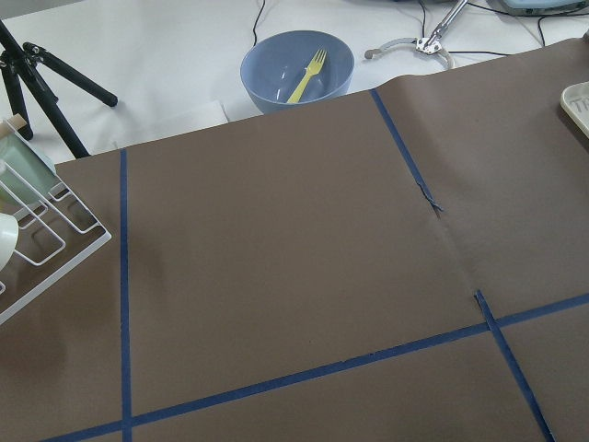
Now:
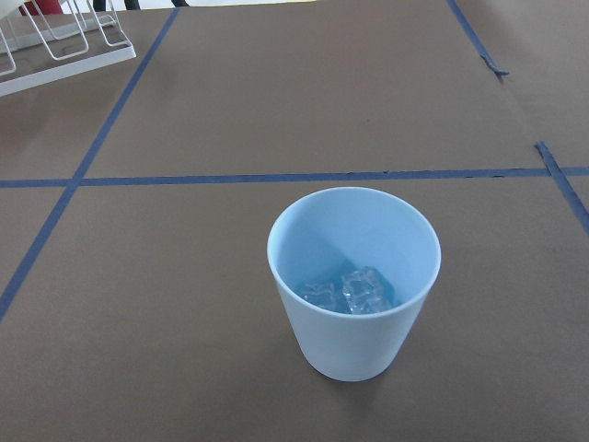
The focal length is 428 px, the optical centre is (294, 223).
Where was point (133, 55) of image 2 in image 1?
[109, 237]
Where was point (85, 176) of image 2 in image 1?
[132, 413]
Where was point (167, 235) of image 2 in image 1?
out of view
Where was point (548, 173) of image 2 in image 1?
[488, 327]
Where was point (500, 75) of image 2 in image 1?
[437, 210]
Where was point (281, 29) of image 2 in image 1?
[234, 168]
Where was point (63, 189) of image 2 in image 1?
[121, 433]
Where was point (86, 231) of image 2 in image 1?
out of view
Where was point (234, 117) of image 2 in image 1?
[232, 309]
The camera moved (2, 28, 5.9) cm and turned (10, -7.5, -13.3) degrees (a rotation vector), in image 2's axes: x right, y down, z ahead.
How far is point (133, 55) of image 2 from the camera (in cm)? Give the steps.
In image 1: (109, 237)
Lens distortion: small
Corrected for the turn = (109, 237) rotated by (-10, 7.5, 13.3) degrees = (163, 274)
Parallax in y = 274 − 55 = 219 px
Pixels from centre = 274 − 223 = 51 px
Depth = (focal length × move down − pixels from centre × move ahead) / parallax = (428 × 28 − 51 × 5.9) / 219 = (11984 − 300.9) / 219 = 11683.1 / 219 = 53.3 cm
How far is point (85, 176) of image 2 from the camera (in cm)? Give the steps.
In image 1: (132, 413)
Lens distortion: small
Corrected for the turn = (132, 413) rotated by (-10, 7.5, 13.3) degrees = (133, 458)
Parallax in y = 458 − 176 = 282 px
Pixels from centre = 458 − 223 = 235 px
Depth = (focal length × move down − pixels from centre × move ahead) / parallax = (428 × 28 − 235 × 5.9) / 282 = (11984 − 1386.5) / 282 = 10597.5 / 282 = 37.6 cm
